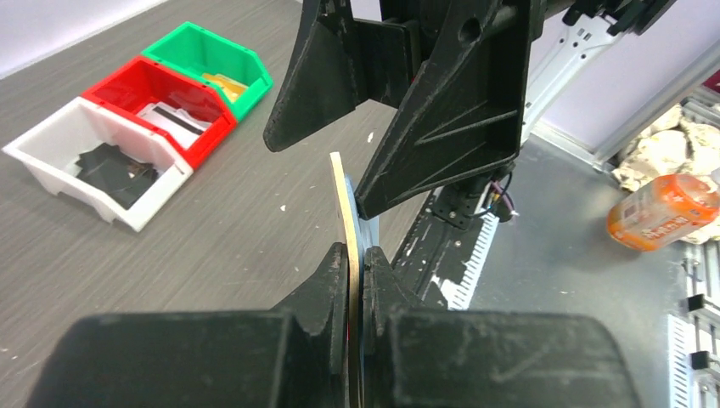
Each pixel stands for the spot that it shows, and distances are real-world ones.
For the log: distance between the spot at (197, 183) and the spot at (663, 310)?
830 millimeters.

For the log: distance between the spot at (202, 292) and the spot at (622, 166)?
870 millimeters.

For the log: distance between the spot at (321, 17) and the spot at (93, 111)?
482 millimeters.

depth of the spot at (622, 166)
797 millimeters.

